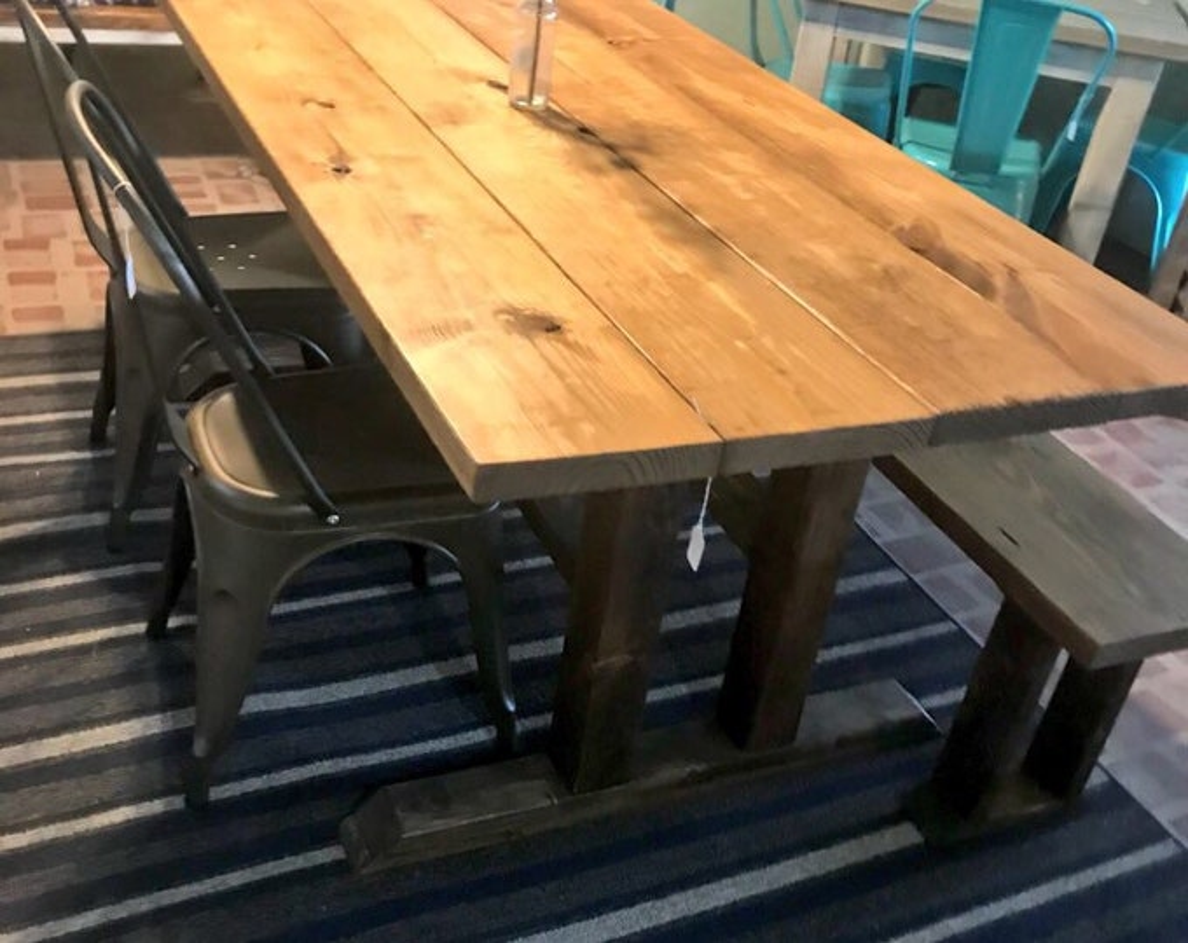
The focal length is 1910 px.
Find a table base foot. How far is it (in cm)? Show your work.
Pixel: (654, 781)
Edge pixels: (345, 839), (921, 713)
Apparent size = √((921 − 345)² + (839 − 713)²) = 590 px
True size ≈ 71.9 cm
Distance from the camera = focal length × true size ÷ apparent size = 1910 × 71.9 ÷ 590 = 232.8 cm
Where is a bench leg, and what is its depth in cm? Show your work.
Pixel: (994, 713)
Edge pixels: (956, 814), (1029, 620)
Apparent size = √((1029 − 956)² + (814 − 620)²) = 207 px
True size ≈ 25.5 cm
Distance from the camera = focal length × true size ÷ apparent size = 1910 × 25.5 ÷ 207 = 235.3 cm
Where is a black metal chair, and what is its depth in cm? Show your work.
Pixel: (282, 470)
Edge pixels: (82, 82), (507, 748)
Apparent size = √((507 − 82)² + (748 − 82)²) = 790 px
True size ≈ 90.2 cm
Distance from the camera = focal length × true size ÷ apparent size = 1910 × 90.2 ÷ 790 = 218.1 cm
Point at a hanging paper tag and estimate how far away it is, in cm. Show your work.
Pixel: (697, 533)
Edge pixels: (692, 570), (710, 479)
Apparent size = √((710 − 692)² + (570 − 479)²) = 93 px
True size ≈ 9.1 cm
Distance from the camera = focal length × true size ÷ apparent size = 1910 × 9.1 ÷ 93 = 186.9 cm
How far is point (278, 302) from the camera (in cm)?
255.2
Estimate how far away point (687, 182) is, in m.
2.20
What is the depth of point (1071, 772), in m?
2.45
